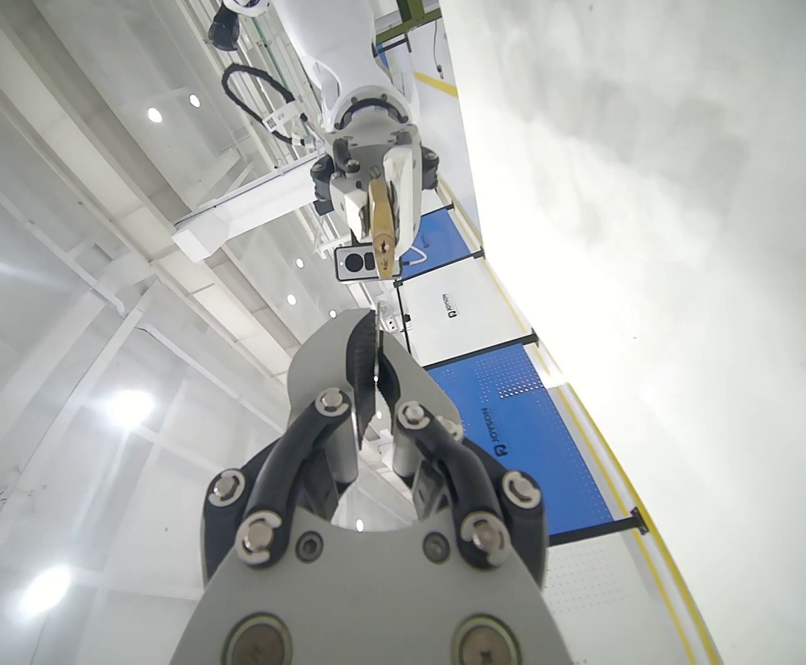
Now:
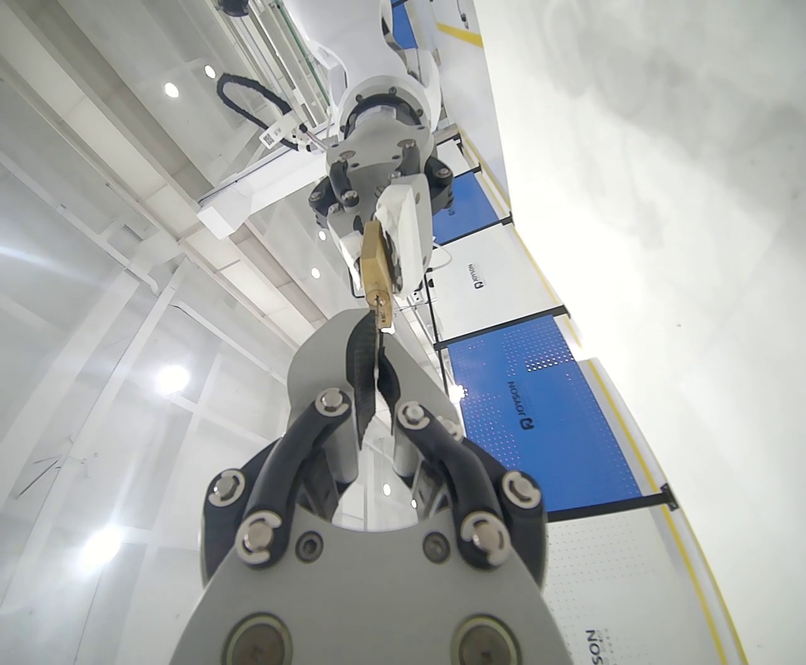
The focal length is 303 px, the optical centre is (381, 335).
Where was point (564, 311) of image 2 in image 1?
[533, 339]
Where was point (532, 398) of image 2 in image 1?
[505, 425]
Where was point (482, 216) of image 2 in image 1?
[455, 250]
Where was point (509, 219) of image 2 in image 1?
[480, 253]
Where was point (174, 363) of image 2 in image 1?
[136, 389]
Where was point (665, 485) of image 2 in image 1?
[635, 508]
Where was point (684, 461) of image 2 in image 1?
[651, 470]
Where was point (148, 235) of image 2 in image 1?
[119, 255]
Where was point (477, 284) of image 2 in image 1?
[451, 314]
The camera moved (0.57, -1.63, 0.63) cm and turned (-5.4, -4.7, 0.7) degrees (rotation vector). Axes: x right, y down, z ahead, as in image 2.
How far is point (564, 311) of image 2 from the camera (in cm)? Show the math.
Same point in image 1: (533, 339)
Lens distortion: small
Without the rotation = (533, 339) rotated by (5.4, 4.7, -0.7) degrees = (566, 308)
Shift in y = 308 - 311 = -3 px, too small to triangulate
Depth by eye ≈ 237.2 cm
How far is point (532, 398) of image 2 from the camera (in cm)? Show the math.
Same point in image 1: (505, 425)
Lens distortion: small
Without the rotation = (505, 425) rotated by (5.4, 4.7, -0.7) degrees = (533, 396)
Shift in y = 396 - 398 = -2 px, too small to triangulate
Depth by eye ≈ 212.0 cm
